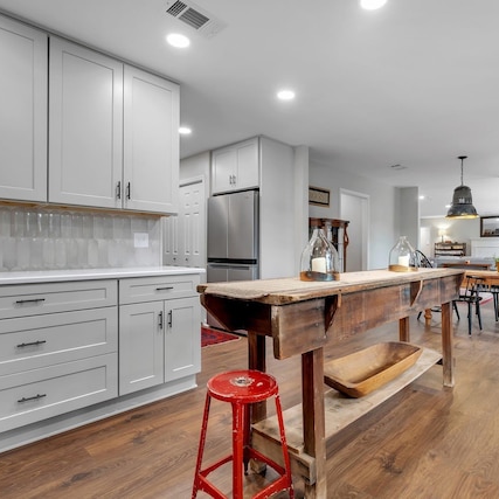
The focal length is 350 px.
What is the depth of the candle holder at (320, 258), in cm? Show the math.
Endpoints: (320, 228), (320, 281)
Real span ≈ 27.3 cm
Apparent span = 281 − 228 = 53 px
Depth = focal length × real span / apparent span = 350 × 27.3 / 53 = 180.3 cm
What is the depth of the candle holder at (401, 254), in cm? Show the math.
Endpoints: (403, 236), (403, 272)
Real span ≈ 26.5 cm
Apparent span = 272 − 236 = 36 px
Depth = focal length × real span / apparent span = 350 × 26.5 / 36 = 257.6 cm
